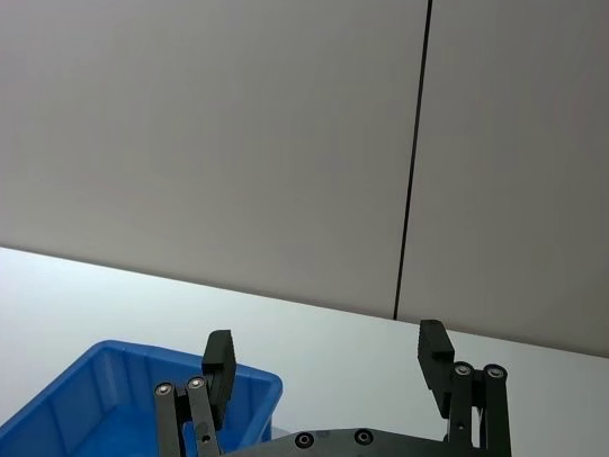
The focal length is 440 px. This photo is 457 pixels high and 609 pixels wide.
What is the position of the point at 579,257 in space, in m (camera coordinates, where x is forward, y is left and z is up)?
(0.478, -0.302, -0.032)

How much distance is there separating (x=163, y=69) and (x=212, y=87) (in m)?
0.067

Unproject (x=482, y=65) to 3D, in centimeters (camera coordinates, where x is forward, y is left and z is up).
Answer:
(43.7, -17.8, 16.3)

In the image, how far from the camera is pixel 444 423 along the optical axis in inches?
16.32

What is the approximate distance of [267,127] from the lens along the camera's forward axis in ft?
1.743

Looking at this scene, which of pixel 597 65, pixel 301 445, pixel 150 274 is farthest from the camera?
pixel 150 274

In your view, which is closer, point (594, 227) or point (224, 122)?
point (594, 227)

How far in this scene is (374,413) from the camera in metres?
0.426

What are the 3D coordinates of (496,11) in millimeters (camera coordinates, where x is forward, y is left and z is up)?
(416, -184, 207)

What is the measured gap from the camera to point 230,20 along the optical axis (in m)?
0.496

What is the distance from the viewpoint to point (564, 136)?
1.437 ft

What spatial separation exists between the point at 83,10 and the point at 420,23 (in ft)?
1.336

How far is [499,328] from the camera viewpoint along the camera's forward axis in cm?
53.9

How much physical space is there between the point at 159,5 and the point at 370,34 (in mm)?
251

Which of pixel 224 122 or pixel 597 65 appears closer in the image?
pixel 597 65

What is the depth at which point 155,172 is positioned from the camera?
604 millimetres

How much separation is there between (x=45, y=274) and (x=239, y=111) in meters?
0.393

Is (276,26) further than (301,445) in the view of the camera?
Yes

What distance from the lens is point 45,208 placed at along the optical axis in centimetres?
69.3

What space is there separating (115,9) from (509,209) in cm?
51.6

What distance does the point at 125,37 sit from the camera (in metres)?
0.542

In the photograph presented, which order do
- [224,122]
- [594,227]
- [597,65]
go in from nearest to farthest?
[597,65]
[594,227]
[224,122]

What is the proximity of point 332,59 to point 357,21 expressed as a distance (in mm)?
45
